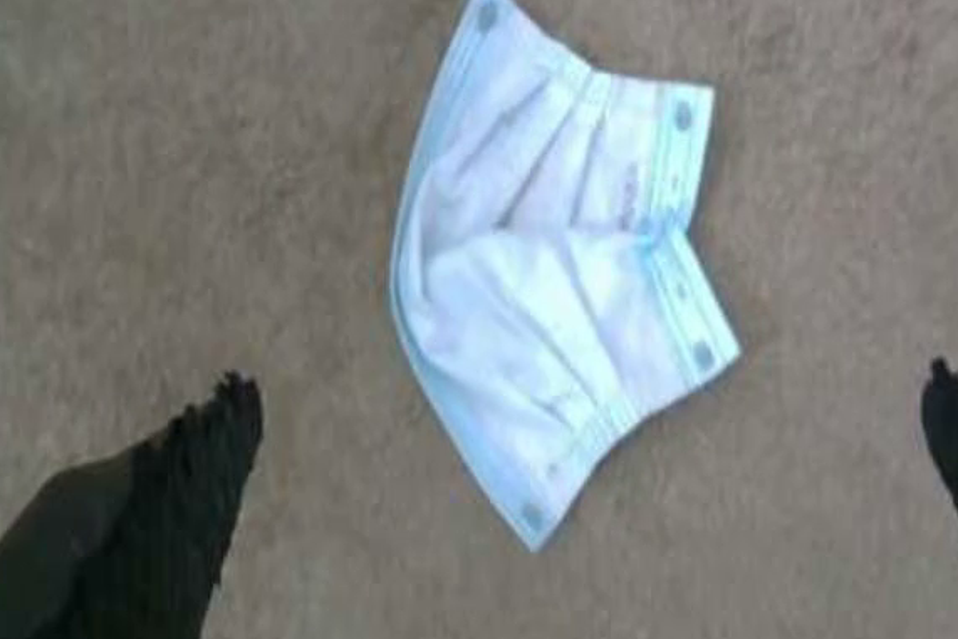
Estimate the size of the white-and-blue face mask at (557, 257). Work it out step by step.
True span: about 10.0 cm
Opposite edges: (392, 274), (688, 245)
Span in the image = sqrt((688 - 392)^2 + (274 - 245)^2) = 297 px
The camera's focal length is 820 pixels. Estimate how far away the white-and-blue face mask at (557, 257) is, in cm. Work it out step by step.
Distance from the camera = focal length * true span / span in the image = 820 * 10.0 / 297 = 27.6 cm
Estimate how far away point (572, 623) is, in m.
0.266
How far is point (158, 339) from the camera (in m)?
0.298
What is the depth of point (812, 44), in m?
0.272
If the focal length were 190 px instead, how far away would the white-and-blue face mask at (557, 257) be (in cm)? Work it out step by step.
Distance from the camera = focal length * true span / span in the image = 190 * 10.0 / 297 = 6.4 cm
